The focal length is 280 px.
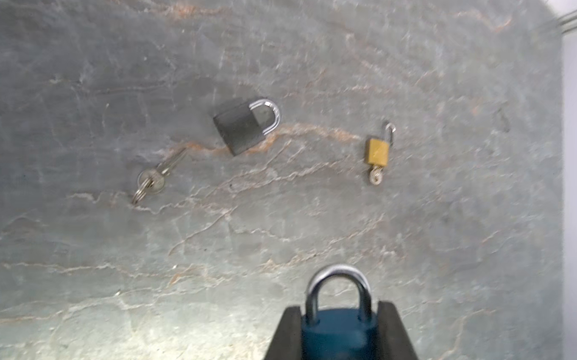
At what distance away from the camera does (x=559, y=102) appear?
499 millimetres

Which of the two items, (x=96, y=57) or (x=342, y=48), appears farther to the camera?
(x=342, y=48)

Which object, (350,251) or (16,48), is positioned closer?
(16,48)

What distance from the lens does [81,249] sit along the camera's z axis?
203 millimetres

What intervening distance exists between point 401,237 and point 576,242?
46.2 centimetres

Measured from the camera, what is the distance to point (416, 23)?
33.2cm

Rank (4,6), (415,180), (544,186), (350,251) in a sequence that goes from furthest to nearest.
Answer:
1. (544,186)
2. (415,180)
3. (350,251)
4. (4,6)

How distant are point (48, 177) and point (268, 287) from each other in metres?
0.161

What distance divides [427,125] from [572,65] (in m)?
0.512

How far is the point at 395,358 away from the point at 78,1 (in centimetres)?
25.9

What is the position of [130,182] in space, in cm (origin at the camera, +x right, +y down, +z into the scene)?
(-10.4, 0.1, 21.3)

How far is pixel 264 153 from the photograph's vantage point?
25.0cm

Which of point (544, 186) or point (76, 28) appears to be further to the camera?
point (544, 186)

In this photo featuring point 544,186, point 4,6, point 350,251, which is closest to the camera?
point 4,6

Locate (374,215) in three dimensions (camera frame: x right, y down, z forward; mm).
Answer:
(92, 34, 294)

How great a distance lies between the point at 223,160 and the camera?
236mm

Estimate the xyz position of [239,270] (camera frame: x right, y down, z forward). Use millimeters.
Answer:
(-36, 66, 239)

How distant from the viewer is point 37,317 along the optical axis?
19.5cm

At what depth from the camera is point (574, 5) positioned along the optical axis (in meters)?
0.517

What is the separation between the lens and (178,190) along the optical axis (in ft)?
0.734

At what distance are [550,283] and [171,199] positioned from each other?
60.4cm

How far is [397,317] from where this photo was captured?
0.083 m

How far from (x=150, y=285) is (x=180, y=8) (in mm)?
191
